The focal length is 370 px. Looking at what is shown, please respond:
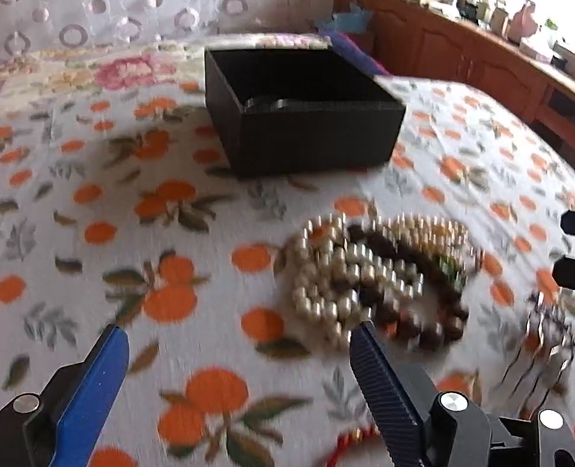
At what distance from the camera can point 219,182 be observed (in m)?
0.252

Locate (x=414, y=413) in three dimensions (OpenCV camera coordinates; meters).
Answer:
(0.030, 0.040, 0.073)

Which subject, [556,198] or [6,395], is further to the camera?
[556,198]

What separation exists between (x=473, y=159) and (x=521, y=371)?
8.78 inches

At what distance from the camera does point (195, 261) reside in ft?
0.660

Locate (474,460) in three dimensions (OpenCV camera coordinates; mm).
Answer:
(38, 43, 55)

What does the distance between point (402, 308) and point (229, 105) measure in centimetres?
17.0

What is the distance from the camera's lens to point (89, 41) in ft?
5.372

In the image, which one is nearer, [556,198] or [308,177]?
[308,177]

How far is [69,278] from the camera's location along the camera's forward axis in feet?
0.586

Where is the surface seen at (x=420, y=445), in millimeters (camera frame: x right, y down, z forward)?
(29, 43, 64)

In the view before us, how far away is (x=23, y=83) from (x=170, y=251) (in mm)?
1108

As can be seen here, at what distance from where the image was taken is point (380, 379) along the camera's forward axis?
0.293ft

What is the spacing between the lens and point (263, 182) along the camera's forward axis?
0.258 metres

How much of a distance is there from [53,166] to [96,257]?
0.111 meters

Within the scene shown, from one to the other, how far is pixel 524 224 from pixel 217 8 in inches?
83.01

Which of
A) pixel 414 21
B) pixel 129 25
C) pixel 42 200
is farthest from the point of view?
pixel 129 25

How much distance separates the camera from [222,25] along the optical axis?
1.923m

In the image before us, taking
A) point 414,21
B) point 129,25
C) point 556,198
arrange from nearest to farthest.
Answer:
point 556,198
point 414,21
point 129,25

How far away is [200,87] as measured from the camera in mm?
355

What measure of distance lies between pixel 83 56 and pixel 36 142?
111.9cm

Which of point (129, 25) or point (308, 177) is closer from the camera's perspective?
point (308, 177)

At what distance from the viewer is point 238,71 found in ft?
1.021
